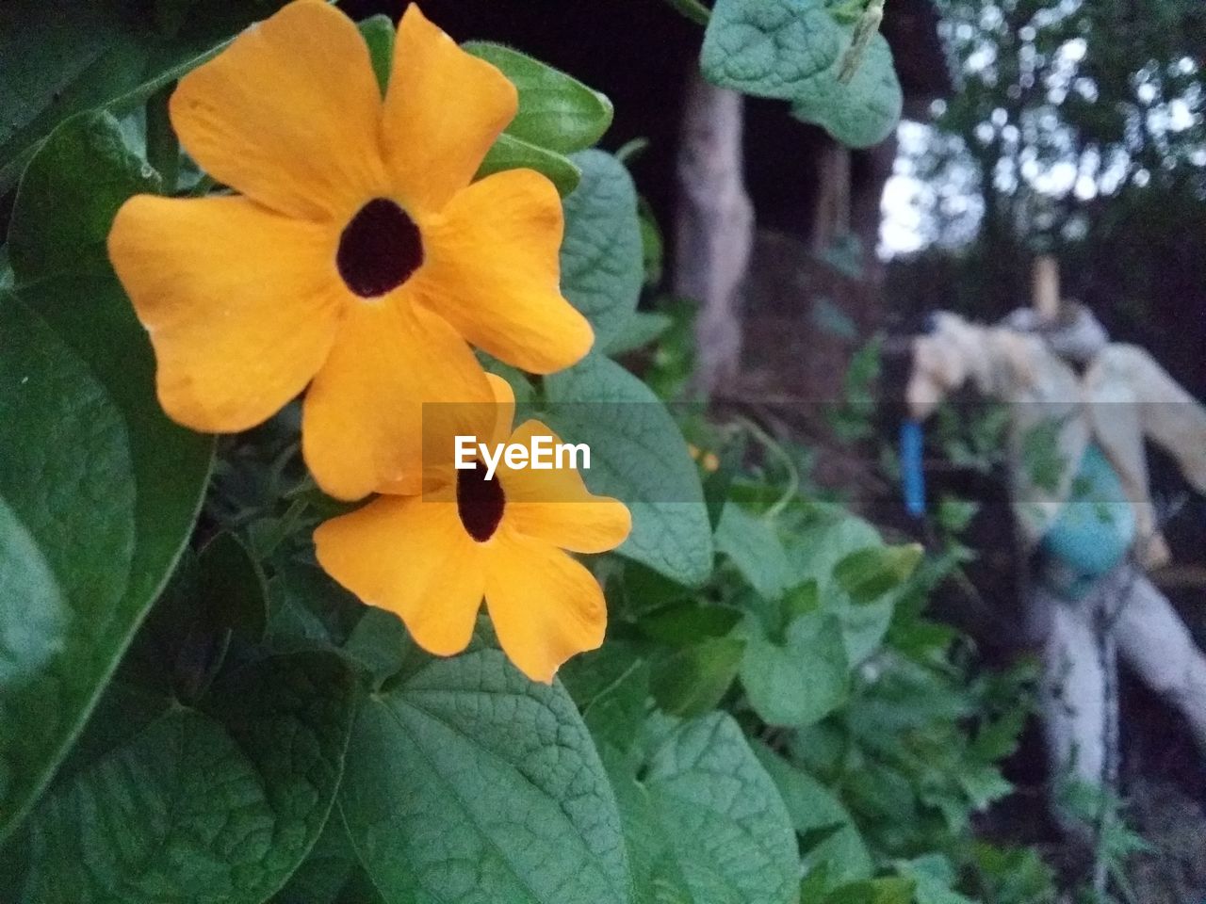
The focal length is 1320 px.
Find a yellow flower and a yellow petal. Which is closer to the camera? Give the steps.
Yellow flower: pixel (483, 554), depth ≈ 14.3 cm
Yellow petal: pixel (227, 304), depth ≈ 12.3 cm
Comparison: 12.3 < 14.3
Closer: yellow petal
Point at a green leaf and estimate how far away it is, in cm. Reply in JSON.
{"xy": [637, 463], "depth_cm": 19.2}
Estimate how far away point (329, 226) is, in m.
0.131
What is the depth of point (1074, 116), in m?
0.263
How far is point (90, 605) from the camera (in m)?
0.123
